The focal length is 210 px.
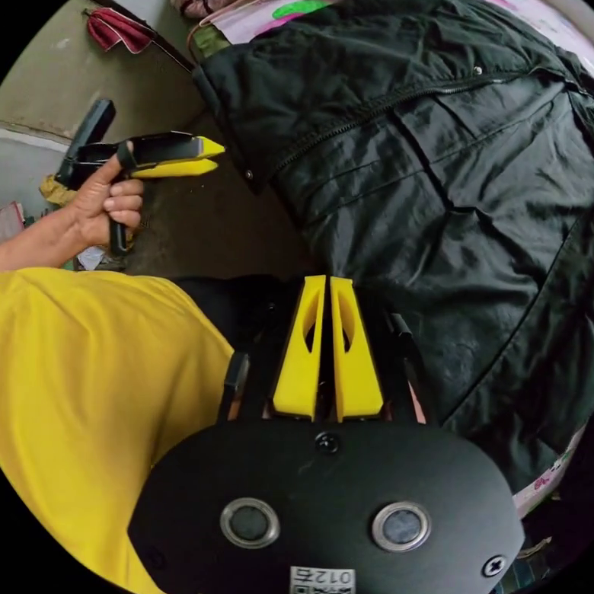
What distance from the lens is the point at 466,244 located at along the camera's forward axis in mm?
137

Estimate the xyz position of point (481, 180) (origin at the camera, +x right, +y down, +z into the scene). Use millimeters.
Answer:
(163, -102, 125)

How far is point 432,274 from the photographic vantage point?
152mm

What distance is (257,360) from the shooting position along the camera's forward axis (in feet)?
0.247

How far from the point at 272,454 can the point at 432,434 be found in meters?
0.042

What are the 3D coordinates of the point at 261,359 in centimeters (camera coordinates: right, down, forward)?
(-1.3, 2.2, 7.5)

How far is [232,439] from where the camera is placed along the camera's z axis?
0.049 m

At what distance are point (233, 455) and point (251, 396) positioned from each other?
0.82 inches

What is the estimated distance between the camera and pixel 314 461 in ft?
0.143

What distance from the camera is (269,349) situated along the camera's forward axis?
78mm

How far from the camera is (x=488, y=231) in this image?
127 mm

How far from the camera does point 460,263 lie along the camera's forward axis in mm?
140

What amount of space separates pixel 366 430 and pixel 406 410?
0.017 meters

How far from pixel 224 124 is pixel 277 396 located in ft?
0.915

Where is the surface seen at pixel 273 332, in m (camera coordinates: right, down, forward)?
(-0.010, 0.014, 0.085)

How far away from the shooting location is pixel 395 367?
0.068 meters
